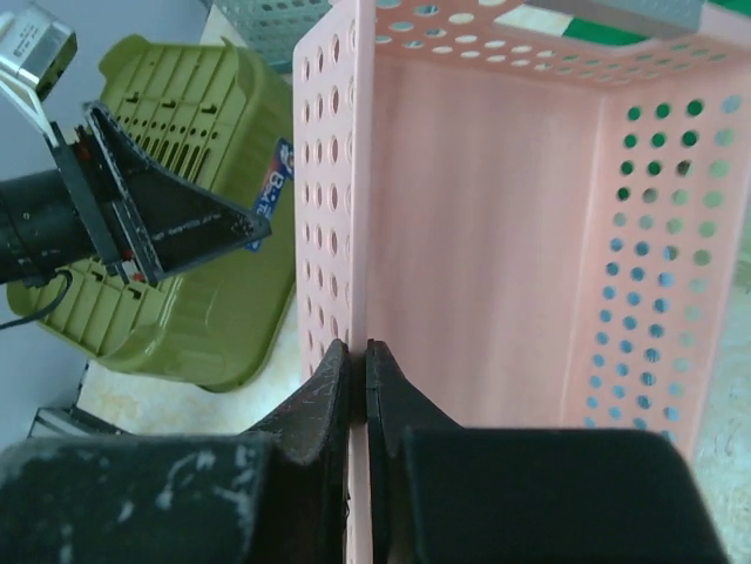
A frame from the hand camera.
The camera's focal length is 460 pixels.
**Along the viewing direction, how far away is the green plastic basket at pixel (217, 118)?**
roughly 0.444 m

